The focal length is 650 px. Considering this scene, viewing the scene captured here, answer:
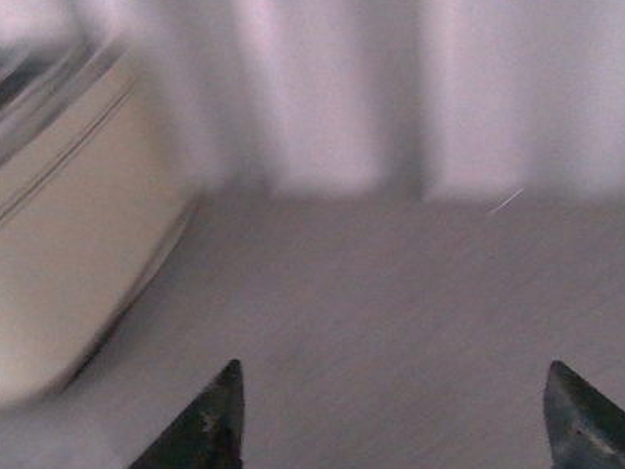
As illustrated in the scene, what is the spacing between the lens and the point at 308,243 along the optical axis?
46.5 cm

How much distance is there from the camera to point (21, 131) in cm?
37.5

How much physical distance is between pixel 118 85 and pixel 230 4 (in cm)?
12.9

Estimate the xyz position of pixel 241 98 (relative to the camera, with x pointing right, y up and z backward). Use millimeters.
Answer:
(-61, 117, -558)

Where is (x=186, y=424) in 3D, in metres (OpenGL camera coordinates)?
(-0.016, -0.025, -0.084)

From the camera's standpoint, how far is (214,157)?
0.543 metres

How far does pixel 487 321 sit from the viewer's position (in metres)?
0.381

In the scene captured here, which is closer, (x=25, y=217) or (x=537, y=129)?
(x=25, y=217)

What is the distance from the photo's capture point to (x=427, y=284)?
0.412 m

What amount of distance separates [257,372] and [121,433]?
0.295 ft

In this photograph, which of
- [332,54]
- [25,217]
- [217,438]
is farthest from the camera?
[332,54]

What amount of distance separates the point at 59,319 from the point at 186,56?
0.216 meters

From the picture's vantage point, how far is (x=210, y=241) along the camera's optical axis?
494mm

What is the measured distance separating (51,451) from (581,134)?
41.6cm

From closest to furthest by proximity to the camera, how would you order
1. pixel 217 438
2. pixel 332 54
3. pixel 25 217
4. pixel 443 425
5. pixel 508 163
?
1. pixel 217 438
2. pixel 443 425
3. pixel 25 217
4. pixel 508 163
5. pixel 332 54

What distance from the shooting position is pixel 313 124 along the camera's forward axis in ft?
1.820

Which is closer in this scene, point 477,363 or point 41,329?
point 477,363

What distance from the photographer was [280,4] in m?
0.498

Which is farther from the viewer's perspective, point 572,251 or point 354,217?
point 354,217

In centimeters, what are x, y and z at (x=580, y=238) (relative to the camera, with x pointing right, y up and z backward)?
(17.0, -0.3, -40.6)

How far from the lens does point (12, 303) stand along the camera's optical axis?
386 millimetres

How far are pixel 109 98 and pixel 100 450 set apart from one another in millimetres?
221

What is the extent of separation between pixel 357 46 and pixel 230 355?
25.9 centimetres
